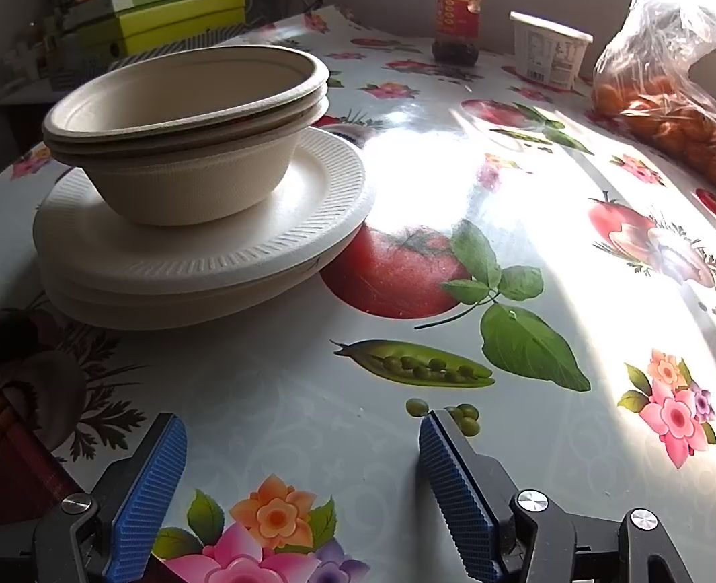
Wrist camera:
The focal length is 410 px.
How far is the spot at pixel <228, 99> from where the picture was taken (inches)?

8 inches.

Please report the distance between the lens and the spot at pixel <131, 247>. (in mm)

155 millimetres.

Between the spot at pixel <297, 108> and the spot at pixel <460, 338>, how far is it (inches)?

4 inches.

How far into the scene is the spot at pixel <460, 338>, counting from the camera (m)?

0.16 metres.

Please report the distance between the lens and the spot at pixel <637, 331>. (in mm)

162 millimetres.

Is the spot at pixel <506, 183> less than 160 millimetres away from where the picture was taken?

No.

